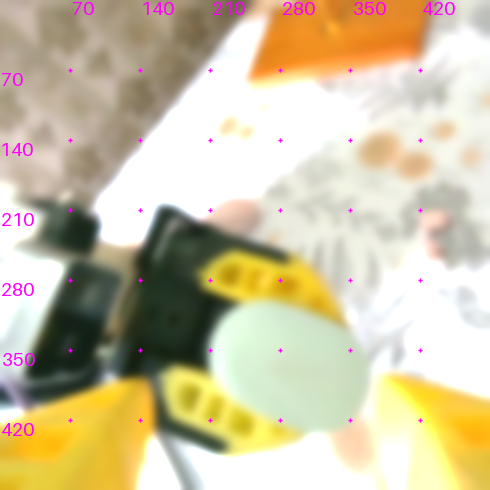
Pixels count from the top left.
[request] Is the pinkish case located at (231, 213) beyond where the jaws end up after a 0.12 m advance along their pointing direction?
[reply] Yes.
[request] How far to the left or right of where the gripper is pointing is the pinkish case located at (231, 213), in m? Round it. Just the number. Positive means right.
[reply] -0.03
